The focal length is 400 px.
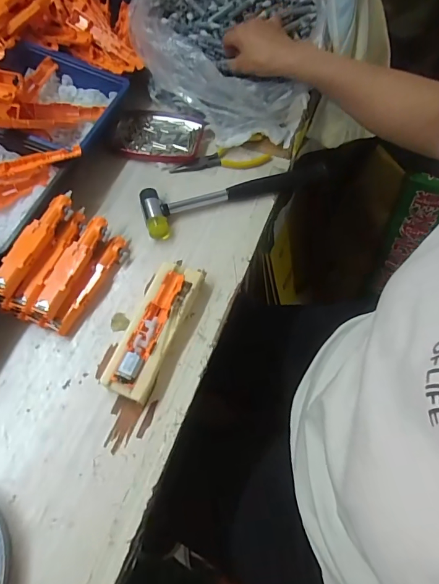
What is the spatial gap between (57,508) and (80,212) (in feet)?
0.94

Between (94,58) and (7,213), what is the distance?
10.36 inches

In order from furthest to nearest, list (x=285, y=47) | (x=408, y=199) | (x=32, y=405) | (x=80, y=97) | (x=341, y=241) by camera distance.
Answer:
(x=341, y=241) > (x=408, y=199) > (x=80, y=97) > (x=285, y=47) > (x=32, y=405)

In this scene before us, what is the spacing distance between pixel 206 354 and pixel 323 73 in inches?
13.71

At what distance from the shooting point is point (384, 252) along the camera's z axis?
78.0 cm

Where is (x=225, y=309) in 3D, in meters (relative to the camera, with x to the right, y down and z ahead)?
(0.006, 0.017, 0.426)

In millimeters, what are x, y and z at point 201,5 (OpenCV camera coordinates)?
(-26, -414, 539)

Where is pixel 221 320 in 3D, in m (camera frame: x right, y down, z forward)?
(0.001, 0.028, 0.421)

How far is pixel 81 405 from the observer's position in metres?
0.39

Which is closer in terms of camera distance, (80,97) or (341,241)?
(80,97)

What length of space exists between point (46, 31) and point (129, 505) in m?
0.59

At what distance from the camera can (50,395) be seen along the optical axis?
1.288 feet

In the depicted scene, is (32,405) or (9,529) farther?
(32,405)

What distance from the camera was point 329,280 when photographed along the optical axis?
943mm

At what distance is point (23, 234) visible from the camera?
0.40 metres

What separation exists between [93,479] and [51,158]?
1.081ft

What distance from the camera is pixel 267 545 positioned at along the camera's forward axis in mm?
575

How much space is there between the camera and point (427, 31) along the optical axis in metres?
0.67

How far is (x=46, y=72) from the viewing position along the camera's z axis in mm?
503

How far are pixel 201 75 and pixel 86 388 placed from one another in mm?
390

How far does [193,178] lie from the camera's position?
49.3cm

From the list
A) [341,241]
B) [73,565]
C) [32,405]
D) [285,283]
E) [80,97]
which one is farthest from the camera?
[285,283]

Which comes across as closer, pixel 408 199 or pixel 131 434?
pixel 131 434
